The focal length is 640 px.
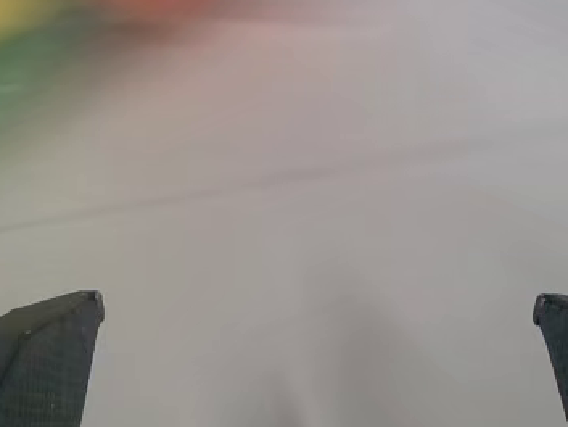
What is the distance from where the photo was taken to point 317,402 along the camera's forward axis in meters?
0.17

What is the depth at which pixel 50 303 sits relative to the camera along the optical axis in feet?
0.30

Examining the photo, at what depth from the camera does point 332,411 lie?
6.54 inches

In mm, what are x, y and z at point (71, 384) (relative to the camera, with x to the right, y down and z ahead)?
(-30, 24, 86)

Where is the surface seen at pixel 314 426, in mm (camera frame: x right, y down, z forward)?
(8, 56, 164)

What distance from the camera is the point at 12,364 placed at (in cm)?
6.8

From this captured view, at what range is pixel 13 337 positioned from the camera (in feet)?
0.24

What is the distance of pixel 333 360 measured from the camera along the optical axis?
0.580 feet

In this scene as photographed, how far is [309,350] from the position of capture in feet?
0.59

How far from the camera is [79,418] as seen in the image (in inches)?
3.50

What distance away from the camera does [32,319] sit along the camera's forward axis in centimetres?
8.0
